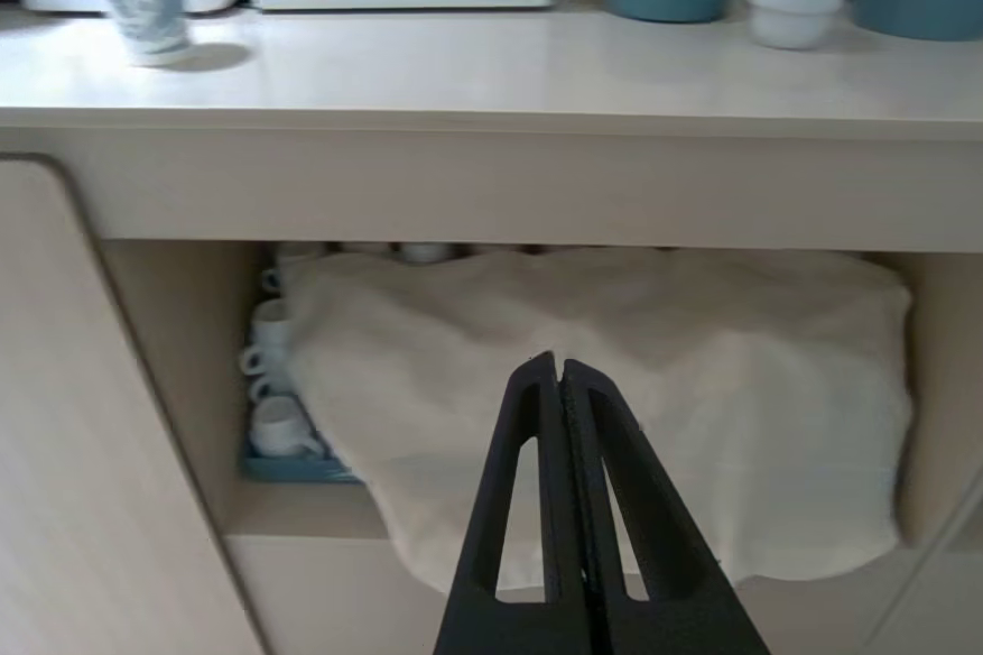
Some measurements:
Q1. Any idea how wide the plain white ceramic cup at [284, 439] is?
Options: 72 mm | 123 mm
A1. 72 mm

